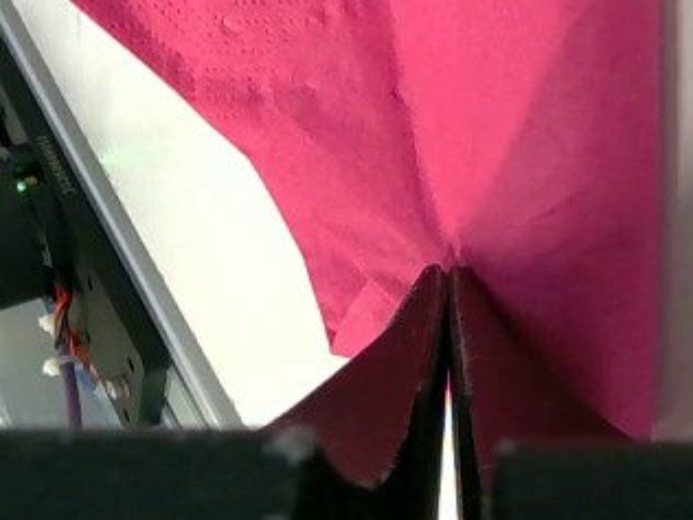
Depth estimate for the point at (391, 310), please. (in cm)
approximately 16.9 cm

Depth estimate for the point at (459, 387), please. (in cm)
approximately 9.5 cm

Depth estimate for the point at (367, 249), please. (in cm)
approximately 16.7 cm

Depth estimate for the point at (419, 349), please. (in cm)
approximately 10.7 cm

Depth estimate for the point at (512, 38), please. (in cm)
approximately 11.7 cm

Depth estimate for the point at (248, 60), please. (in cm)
approximately 16.6 cm

